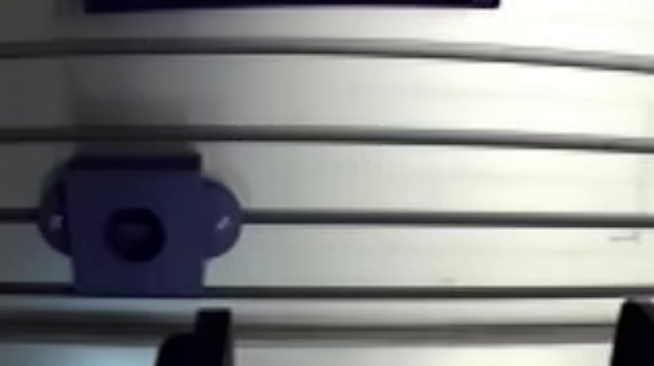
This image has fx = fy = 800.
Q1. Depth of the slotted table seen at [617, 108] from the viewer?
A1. 448 millimetres.

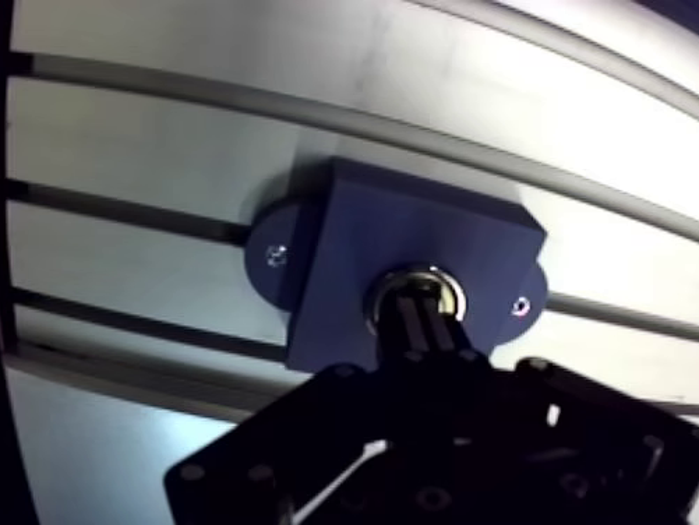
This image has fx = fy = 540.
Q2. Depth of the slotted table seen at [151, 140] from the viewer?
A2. 174 millimetres.

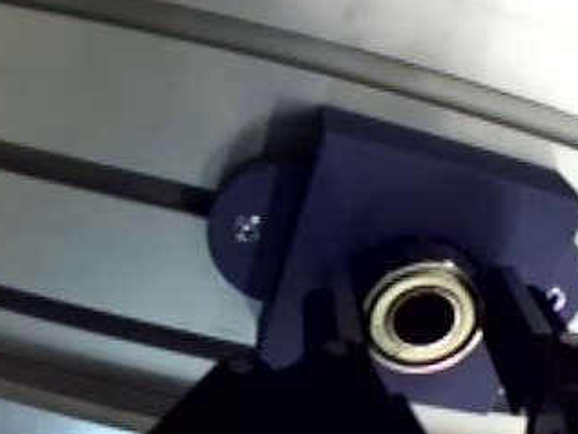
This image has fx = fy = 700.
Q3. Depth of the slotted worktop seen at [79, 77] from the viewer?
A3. 187 millimetres.

